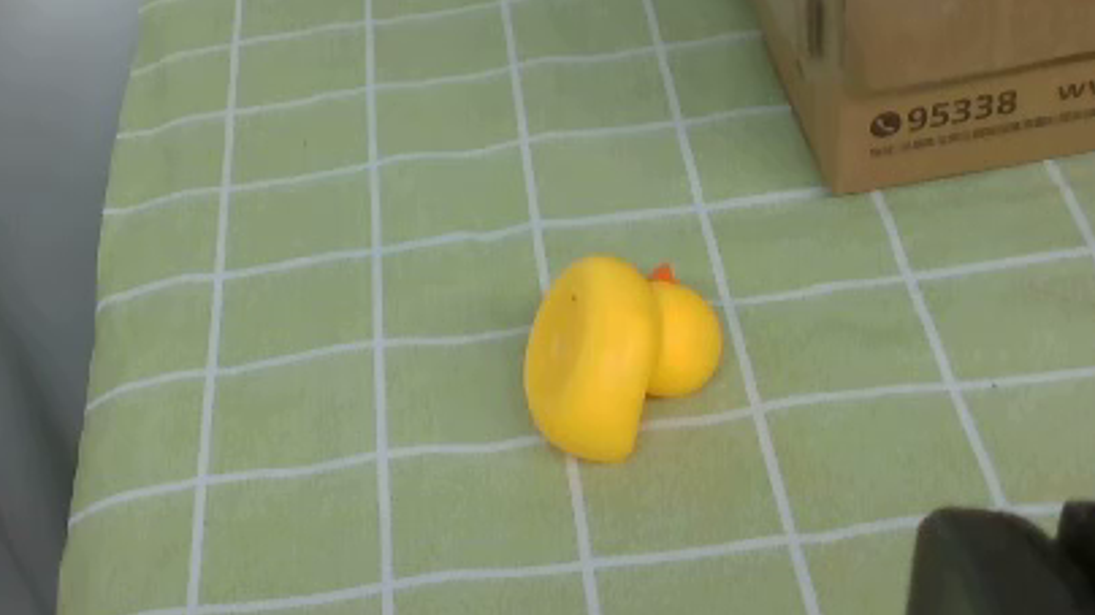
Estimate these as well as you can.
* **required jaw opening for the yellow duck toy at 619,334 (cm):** 5.1
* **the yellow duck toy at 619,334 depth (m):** 0.400
